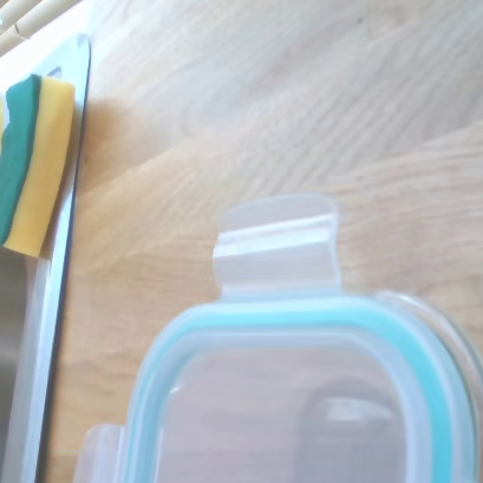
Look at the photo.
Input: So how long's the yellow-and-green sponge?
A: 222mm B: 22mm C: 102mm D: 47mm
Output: C
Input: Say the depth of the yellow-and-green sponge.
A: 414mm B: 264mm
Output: A
